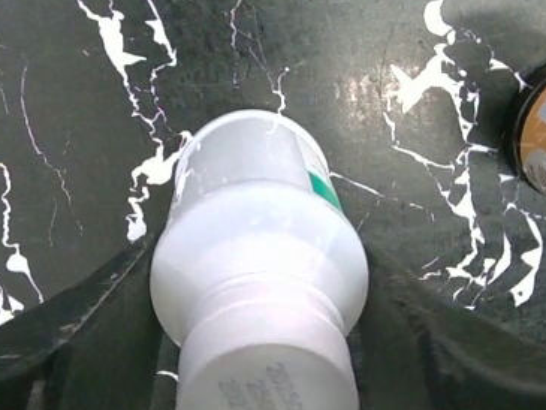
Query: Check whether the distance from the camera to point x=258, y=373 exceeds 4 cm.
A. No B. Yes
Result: B
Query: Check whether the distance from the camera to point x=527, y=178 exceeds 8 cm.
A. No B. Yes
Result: B
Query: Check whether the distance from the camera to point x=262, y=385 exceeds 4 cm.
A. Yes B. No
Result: A
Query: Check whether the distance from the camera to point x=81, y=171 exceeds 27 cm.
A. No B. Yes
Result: A
